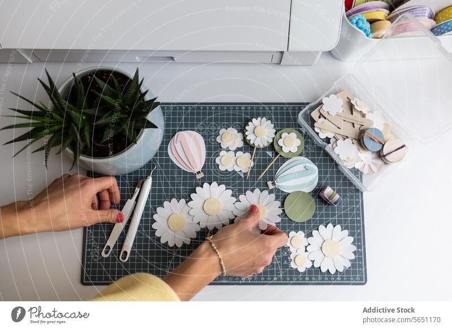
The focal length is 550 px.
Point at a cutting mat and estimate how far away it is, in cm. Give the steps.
Position in the image: (233, 180)
Edges: (86, 228), (357, 189)
Size in pixels = √((357 − 86)² + (228 − 189)²) = 274 px
Actual size ≈ 42.1 cm
Distance = focal length × actual size ÷ size in pixels = 550 × 42.1 ÷ 274 = 84.5 cm
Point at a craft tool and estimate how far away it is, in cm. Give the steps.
Position in the image: (136, 216)
Edges: (122, 261), (154, 164)
Size in pixels = √((154 − 122)² + (261 − 164)²) = 102 px
Actual size ≈ 15.5 cm
Distance = focal length × actual size ÷ size in pixels = 550 × 15.5 ÷ 102 = 83.6 cm
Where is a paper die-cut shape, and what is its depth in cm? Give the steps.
Position in the image: (331, 249)
Edges: (318, 226), (344, 268)
Size in pixels = √((344 − 318)² + (268 − 226)²) = 49 px
Actual size ≈ 7.3 cm
Distance = focal length × actual size ÷ size in pixels = 550 × 7.3 ÷ 49 = 81.9 cm
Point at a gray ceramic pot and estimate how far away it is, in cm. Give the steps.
Position in the image: (130, 152)
Edges: (82, 71), (139, 167)
Size in pixels = √((139 − 82)² + (167 − 71)²) = 112 px
Actual size ≈ 16.2 cm
Distance = focal length × actual size ÷ size in pixels = 550 × 16.2 ÷ 112 = 79.6 cm
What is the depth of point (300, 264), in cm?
82.2
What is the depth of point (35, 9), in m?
0.73
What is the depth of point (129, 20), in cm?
74.3
